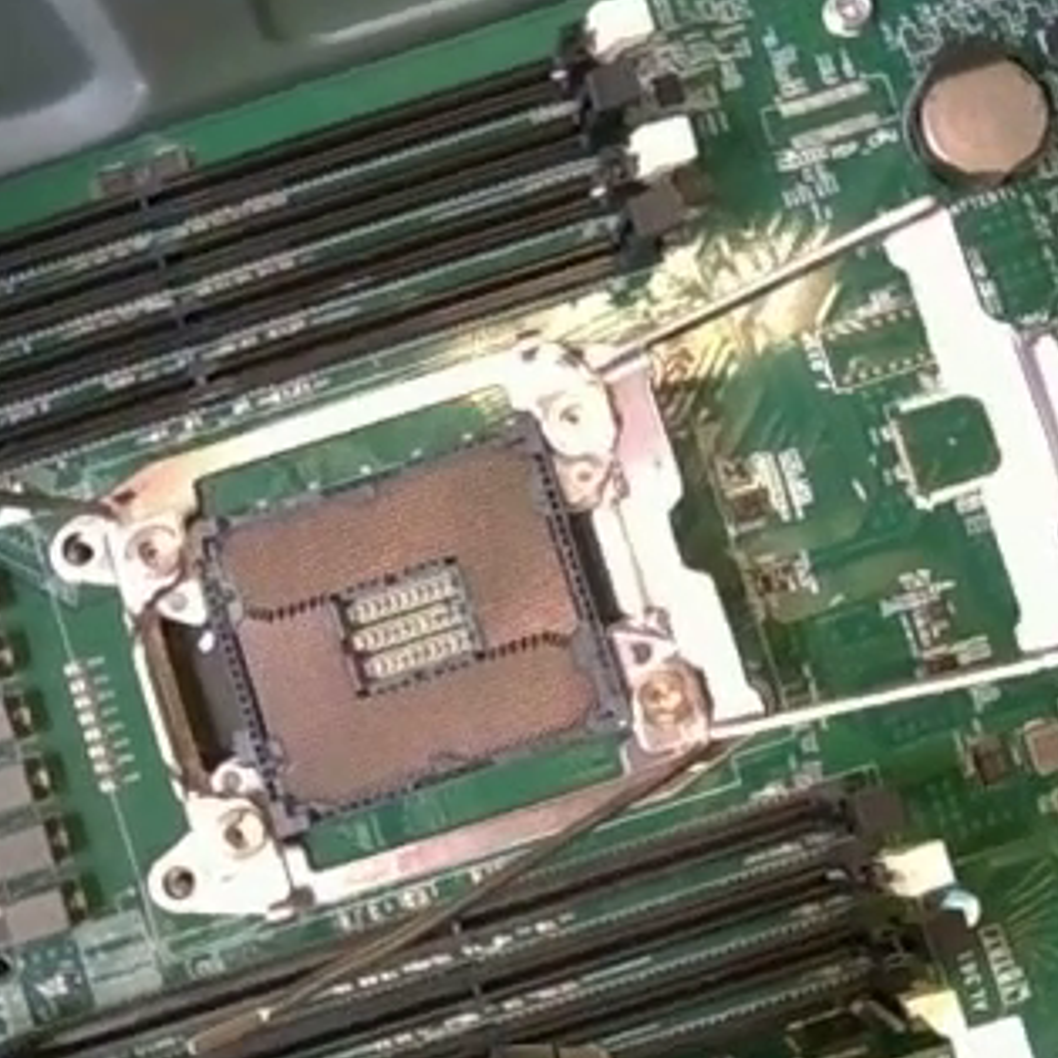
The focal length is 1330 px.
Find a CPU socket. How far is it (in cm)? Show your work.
Pixel: (416, 621)
Edges: (154, 712), (674, 544)
Span in the image = √((674 − 154)² + (712 − 544)²) = 546 px
Physical span ≈ 8.6 cm
Distance from the camera = focal length × physical span ÷ span in the image = 1330 × 8.6 ÷ 546 = 20.9 cm
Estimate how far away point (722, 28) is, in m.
0.218
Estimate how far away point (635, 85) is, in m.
0.197
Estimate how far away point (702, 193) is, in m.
0.216
